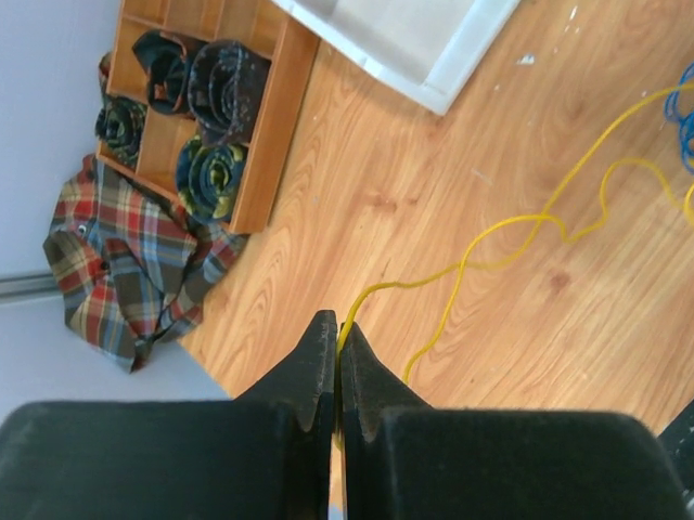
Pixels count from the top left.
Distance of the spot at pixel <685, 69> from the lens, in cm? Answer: 30.9 cm.
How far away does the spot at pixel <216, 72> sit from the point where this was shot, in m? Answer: 0.470 m.
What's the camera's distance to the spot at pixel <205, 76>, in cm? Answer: 46.7 cm.
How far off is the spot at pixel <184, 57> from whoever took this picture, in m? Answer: 0.472 m.
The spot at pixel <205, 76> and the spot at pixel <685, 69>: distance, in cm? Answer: 40.2 cm.
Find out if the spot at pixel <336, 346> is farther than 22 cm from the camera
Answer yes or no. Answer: No.
